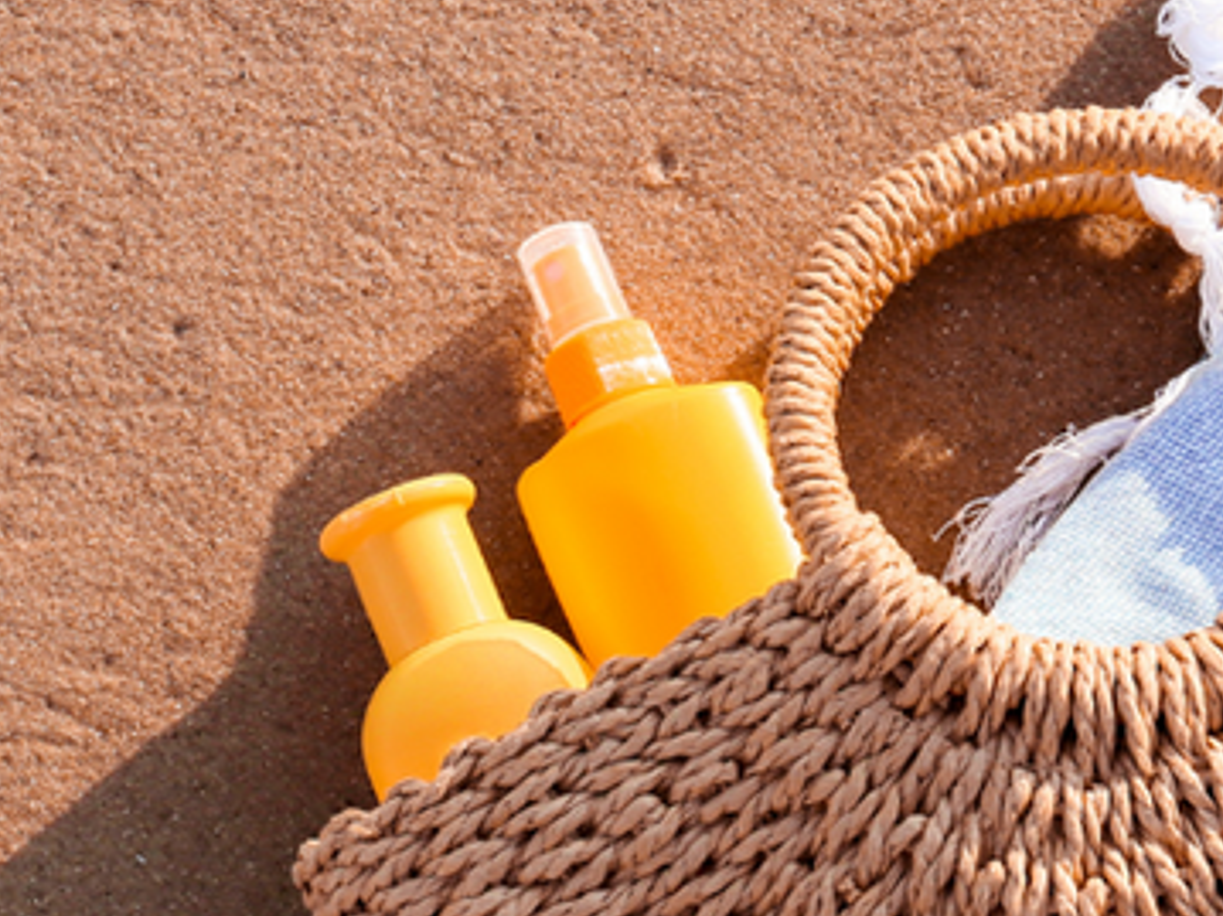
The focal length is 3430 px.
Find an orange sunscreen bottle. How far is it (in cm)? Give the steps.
Location: (642, 468)
Endpoints: (563, 223), (693, 624)
Span in pixels = sqrt((693 - 563)**2 + (624 - 223)**2) = 422 px
Real span ~ 9.7 cm
Distance from the camera = focal length * real span / span in pixels = 3430 * 9.7 / 422 = 78.8 cm
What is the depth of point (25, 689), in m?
0.838
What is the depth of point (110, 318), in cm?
85.1
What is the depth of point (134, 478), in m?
0.845
